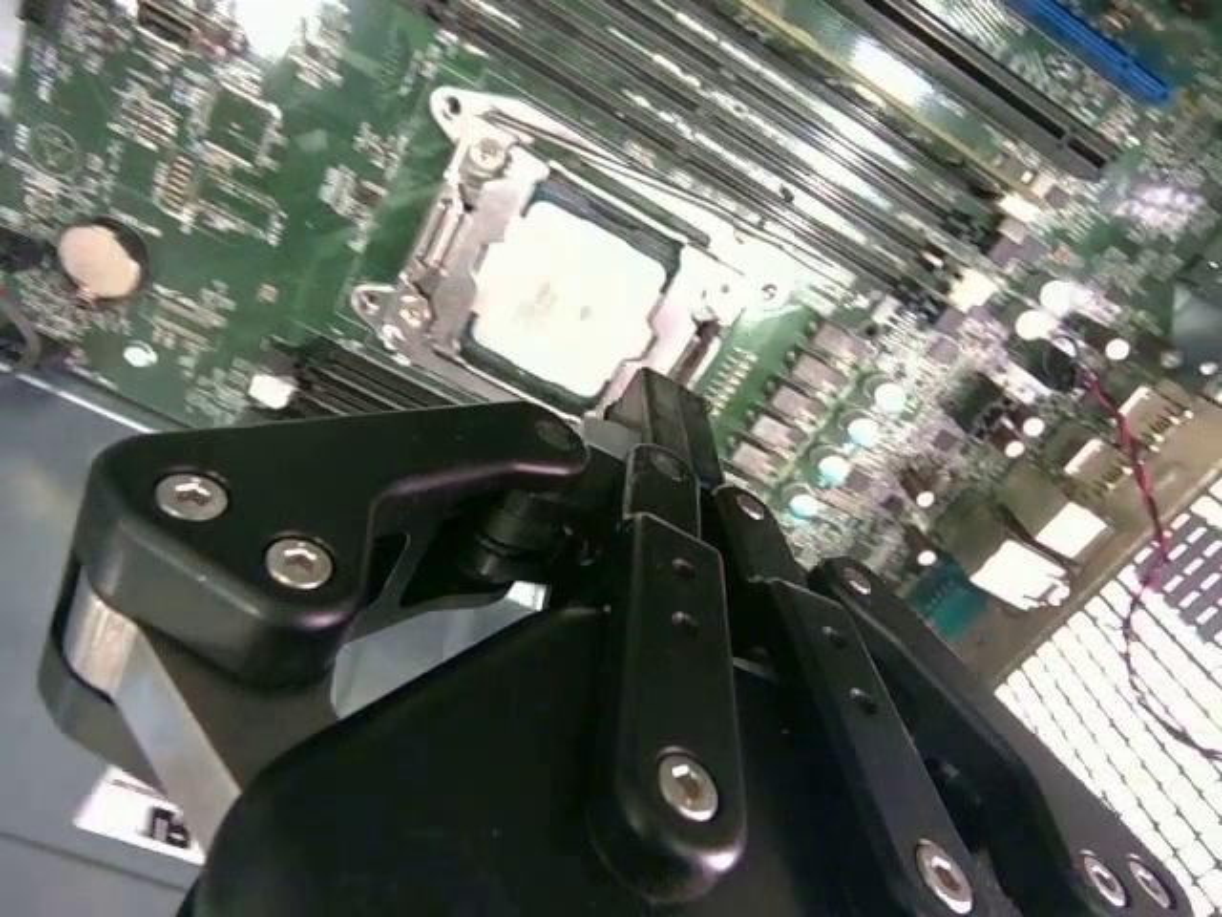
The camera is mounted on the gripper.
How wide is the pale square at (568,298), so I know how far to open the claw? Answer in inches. 1.9
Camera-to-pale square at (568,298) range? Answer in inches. 8.0
